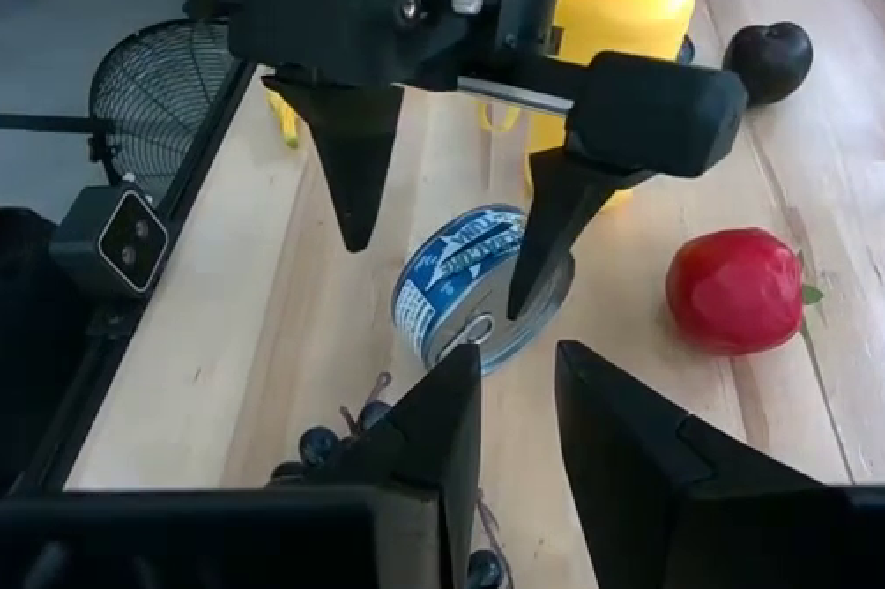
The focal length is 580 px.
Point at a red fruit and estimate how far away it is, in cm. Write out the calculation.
Position in the image: (734, 279)
Opposite edges: (735, 230), (735, 353)
Size in pixels = 353 − 230 = 123 px
True size ≈ 5.9 cm
Distance from the camera = focal length × true size ÷ size in pixels = 580 × 5.9 ÷ 123 = 27.8 cm
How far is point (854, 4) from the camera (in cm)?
51.1
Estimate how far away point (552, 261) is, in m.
0.21
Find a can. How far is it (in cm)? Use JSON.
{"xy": [452, 286], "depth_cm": 23.4}
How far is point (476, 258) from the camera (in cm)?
23.5
